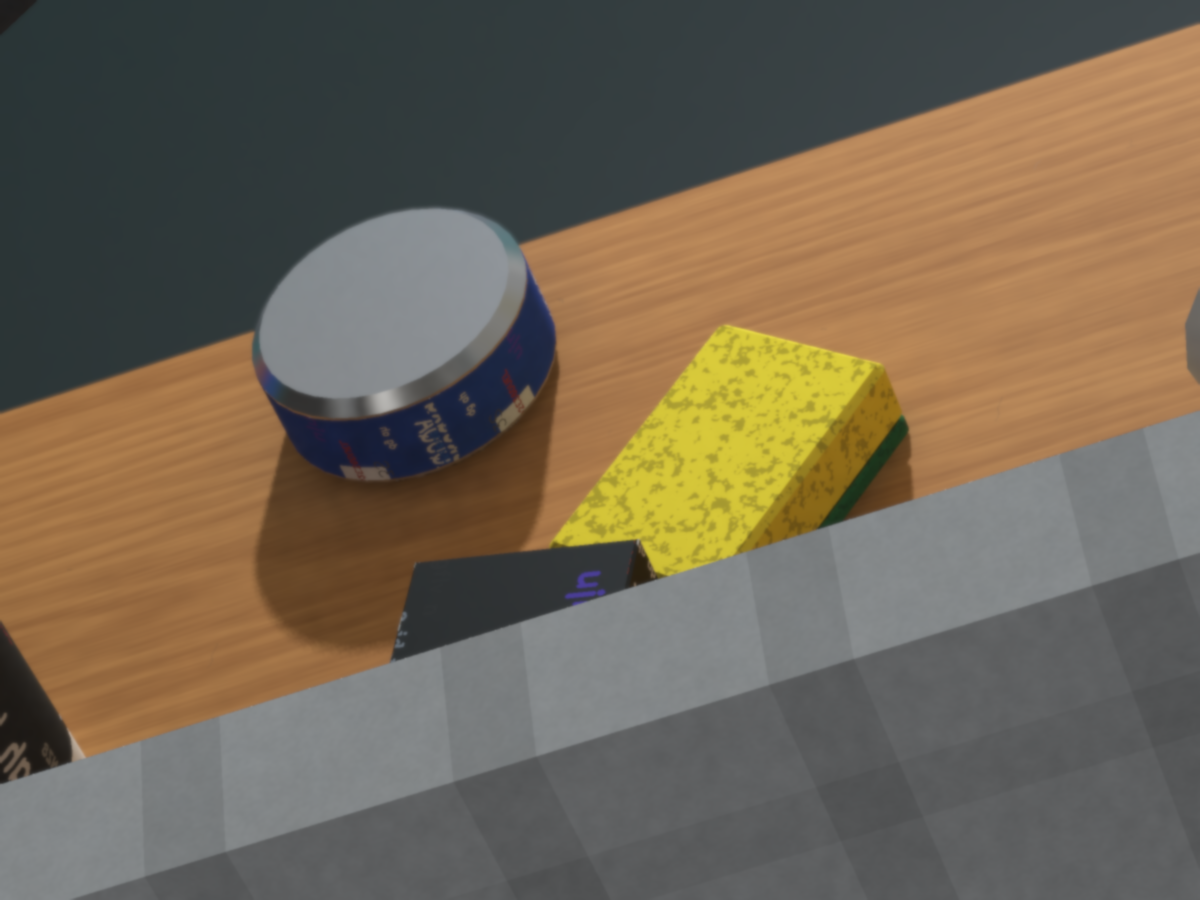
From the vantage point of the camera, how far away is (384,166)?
8.733 ft

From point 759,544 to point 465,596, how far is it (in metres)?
0.09

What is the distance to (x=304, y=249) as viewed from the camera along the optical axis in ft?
8.64

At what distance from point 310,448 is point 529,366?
0.223 feet

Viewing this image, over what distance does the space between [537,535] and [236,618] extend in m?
0.09

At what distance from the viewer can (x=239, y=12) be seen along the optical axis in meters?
2.82

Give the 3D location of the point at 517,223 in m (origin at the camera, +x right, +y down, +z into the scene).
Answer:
(-0.047, -0.128, 2.585)

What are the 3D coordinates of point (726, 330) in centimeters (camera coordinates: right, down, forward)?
(3.5, -3.3, 127.7)

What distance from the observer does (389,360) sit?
1.30 meters

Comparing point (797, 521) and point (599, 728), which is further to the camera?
point (797, 521)

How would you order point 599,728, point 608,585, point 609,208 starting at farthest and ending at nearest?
point 609,208, point 608,585, point 599,728

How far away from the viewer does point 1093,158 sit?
1.32 metres

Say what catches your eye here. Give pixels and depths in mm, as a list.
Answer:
- can (404, 345): 1306 mm

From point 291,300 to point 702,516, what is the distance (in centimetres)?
17.2

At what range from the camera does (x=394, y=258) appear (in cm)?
133.5

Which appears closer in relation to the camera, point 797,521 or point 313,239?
point 797,521

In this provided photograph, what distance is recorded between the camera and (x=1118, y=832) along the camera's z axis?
492 millimetres

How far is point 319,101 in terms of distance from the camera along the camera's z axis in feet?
8.94
